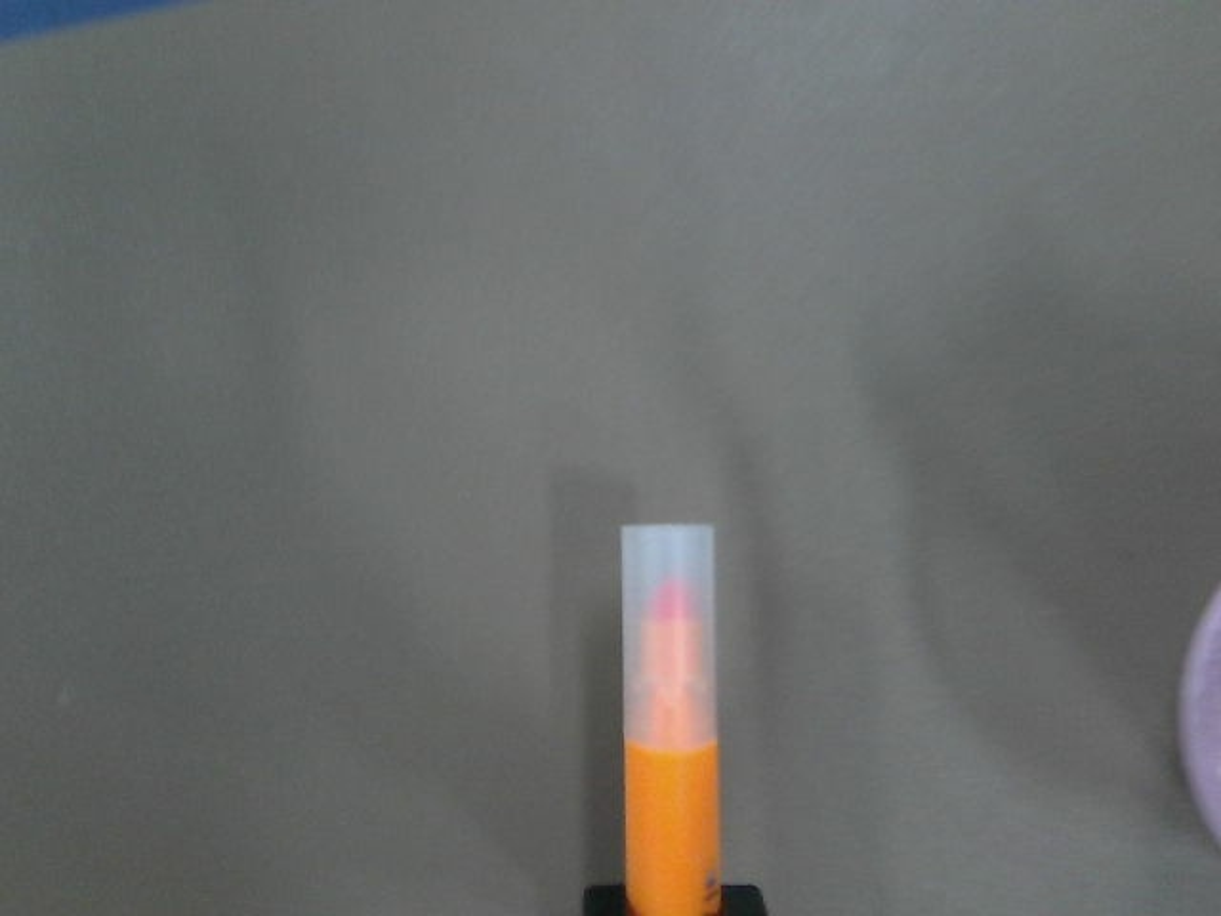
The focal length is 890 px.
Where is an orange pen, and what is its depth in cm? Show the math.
Position in the image: (672, 792)
Endpoints: (624, 721), (713, 719)
Span in pixels = sqrt((713 - 624)**2 + (721 - 719)**2) = 89 px
Actual span ~ 1.4 cm
Depth = focal length * actual span / span in pixels = 890 * 1.4 / 89 = 14.0 cm
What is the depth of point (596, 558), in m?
0.176
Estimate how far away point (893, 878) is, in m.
0.172
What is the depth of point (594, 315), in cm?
17.9
